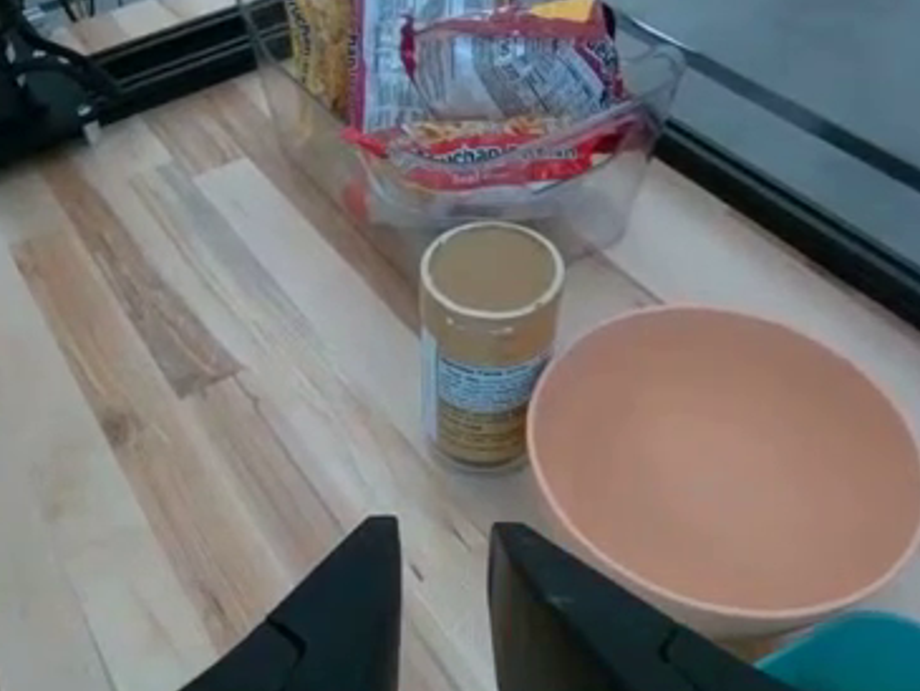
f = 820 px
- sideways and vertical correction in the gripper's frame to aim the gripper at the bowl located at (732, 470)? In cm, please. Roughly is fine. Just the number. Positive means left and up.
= -16, -10
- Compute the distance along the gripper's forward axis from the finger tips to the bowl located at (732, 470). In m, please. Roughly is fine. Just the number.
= 0.25
